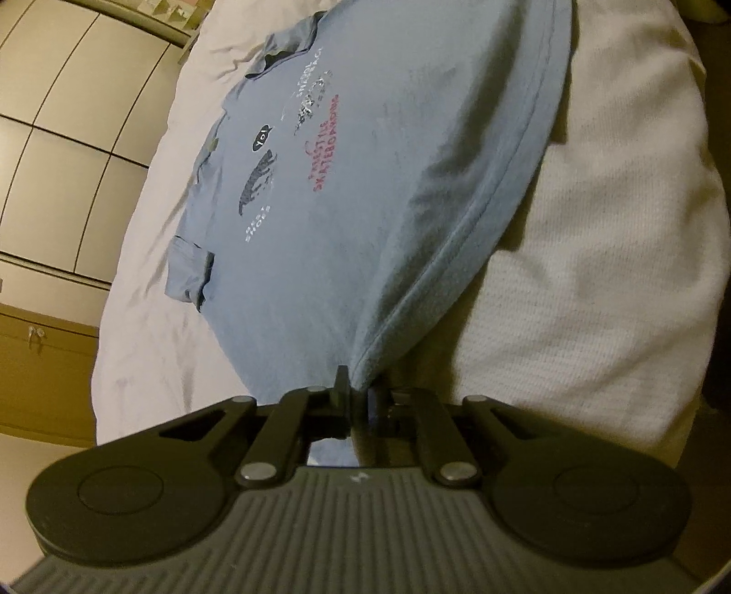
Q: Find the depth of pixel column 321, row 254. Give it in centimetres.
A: 19.6 cm
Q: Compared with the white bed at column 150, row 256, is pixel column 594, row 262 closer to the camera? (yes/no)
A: Yes
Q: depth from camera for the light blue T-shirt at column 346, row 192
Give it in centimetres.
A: 19.7 cm
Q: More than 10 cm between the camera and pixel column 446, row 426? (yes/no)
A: No
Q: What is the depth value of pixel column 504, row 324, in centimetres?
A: 11.9 cm
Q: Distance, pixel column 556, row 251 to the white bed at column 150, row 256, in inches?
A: 26.8 in
